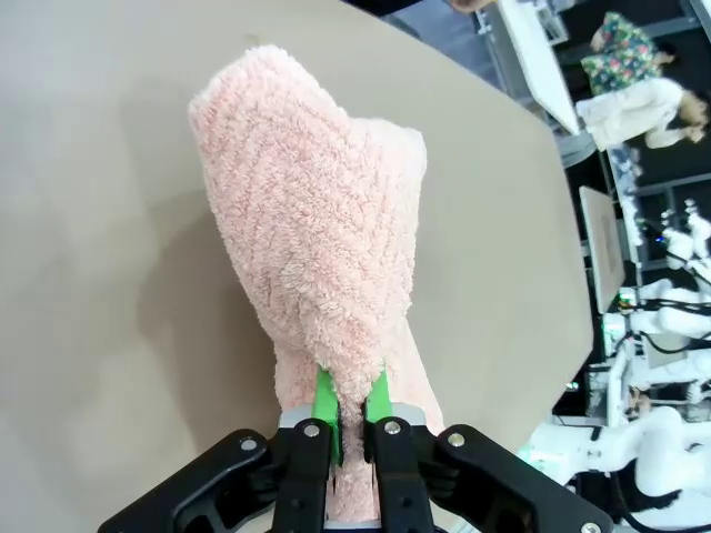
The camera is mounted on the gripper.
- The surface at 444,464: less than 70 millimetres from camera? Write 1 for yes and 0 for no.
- 0
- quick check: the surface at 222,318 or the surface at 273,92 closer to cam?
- It's the surface at 273,92.
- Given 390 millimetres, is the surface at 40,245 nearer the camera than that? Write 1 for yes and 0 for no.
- 1
